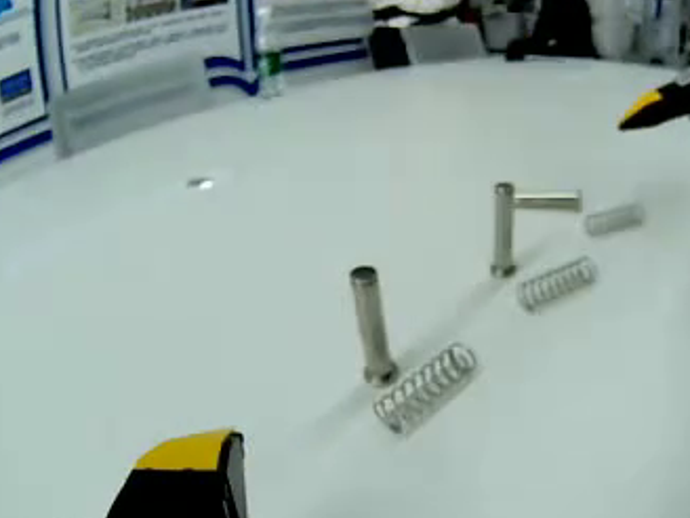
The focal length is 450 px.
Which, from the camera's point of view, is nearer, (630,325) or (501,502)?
(501,502)

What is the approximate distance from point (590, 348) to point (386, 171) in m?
0.305

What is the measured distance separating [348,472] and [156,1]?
86.76 inches

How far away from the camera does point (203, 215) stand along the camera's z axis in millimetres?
417

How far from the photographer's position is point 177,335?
258 mm

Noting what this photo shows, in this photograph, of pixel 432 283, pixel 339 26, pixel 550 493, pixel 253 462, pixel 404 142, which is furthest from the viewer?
pixel 339 26

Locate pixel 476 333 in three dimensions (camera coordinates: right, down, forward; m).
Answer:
(0.066, 0.039, 0.221)

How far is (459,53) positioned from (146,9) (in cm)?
145.9

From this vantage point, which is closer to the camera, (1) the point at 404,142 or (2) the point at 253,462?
(2) the point at 253,462

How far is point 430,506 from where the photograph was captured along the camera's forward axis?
0.143m

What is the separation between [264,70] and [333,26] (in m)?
1.626

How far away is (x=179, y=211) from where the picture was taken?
438 millimetres

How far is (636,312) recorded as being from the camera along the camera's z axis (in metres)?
0.205

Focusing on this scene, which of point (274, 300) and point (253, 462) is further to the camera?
point (274, 300)

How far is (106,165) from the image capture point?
69.4 cm

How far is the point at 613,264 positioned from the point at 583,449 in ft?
0.493

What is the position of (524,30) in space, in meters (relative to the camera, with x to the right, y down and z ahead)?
(0.902, -1.225, 2.013)

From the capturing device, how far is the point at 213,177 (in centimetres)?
51.6

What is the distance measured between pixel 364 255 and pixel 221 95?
2108 mm

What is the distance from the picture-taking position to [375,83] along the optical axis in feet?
3.459

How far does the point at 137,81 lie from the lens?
93.3 centimetres

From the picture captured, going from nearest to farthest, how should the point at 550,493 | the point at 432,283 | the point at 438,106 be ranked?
the point at 550,493 → the point at 432,283 → the point at 438,106

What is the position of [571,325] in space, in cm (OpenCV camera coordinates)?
(11.6, 3.7, 21.1)
